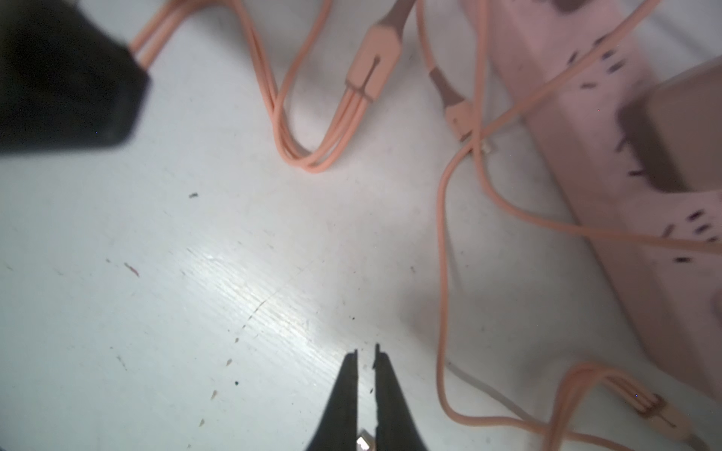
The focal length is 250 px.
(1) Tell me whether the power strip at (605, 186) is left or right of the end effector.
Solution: right
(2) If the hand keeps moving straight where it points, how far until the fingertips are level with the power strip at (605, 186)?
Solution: 4.7 centimetres
